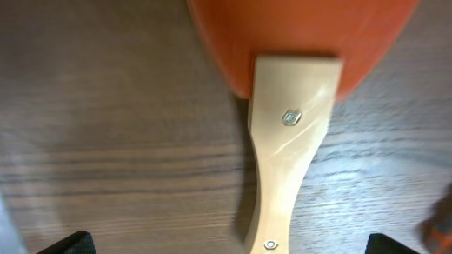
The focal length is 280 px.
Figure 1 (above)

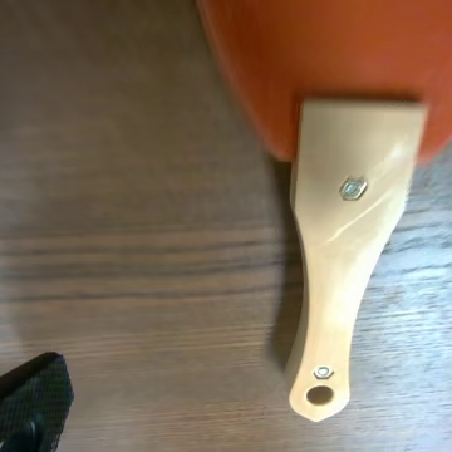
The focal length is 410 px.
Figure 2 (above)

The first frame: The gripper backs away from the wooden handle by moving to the left.
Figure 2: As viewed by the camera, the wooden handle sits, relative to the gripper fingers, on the right.
